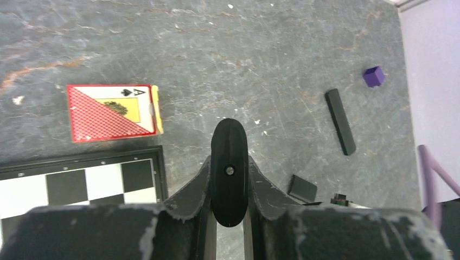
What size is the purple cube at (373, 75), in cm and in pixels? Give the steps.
Physical span ≈ 4.7 cm
Edges: (370, 68), (377, 85)
Apparent span = sqrt((377 - 370)^2 + (85 - 68)^2) = 18 px
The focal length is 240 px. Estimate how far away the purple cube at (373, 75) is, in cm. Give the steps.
Depth = focal length * physical span / apparent span = 240 * 4.7 / 18 = 62.7 cm
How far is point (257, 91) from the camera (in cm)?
41.3
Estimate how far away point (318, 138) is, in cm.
48.6
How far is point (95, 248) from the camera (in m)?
0.031
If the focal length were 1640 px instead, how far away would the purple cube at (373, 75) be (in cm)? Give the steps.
Depth = focal length * physical span / apparent span = 1640 * 4.7 / 18 = 428.2 cm
